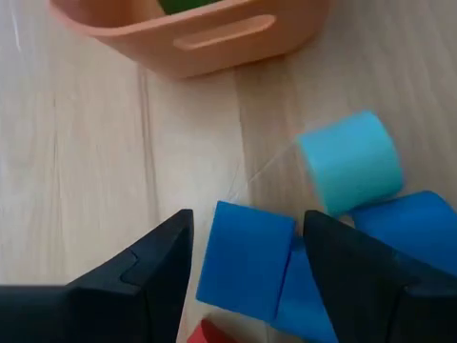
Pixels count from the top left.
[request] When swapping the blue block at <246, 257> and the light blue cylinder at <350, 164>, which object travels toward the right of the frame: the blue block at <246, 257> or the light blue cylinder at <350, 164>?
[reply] The blue block.
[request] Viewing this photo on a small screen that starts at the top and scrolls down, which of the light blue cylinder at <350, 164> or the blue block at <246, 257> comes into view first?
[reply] The light blue cylinder.
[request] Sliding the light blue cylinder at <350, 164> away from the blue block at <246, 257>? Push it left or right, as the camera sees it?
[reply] Right.
